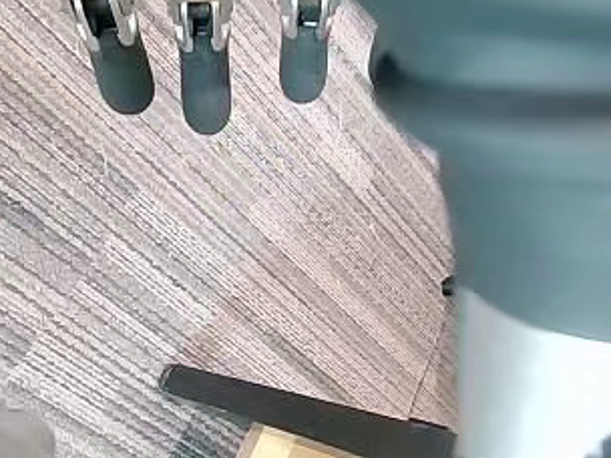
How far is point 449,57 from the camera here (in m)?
0.051

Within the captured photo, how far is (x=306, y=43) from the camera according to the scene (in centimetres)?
16.3

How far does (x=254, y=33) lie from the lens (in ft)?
1.765

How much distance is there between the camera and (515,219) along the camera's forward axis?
2.19 inches

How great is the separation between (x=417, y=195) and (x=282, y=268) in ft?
0.689

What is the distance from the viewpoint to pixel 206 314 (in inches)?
18.92

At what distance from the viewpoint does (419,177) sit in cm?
68.4

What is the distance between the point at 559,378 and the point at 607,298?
0.034ft

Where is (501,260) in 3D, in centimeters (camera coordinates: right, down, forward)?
(1.8, 0.3, 5.9)

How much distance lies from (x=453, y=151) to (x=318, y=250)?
518 mm

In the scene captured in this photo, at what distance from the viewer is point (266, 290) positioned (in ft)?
1.728

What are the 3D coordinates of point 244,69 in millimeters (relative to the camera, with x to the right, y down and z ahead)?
(-54, -141, 526)

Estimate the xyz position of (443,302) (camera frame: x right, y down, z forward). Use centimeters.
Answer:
(15.1, 8.0, 70.2)

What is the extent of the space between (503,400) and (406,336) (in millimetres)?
601

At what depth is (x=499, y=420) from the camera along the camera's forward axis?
2.66 inches

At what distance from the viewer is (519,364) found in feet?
0.208
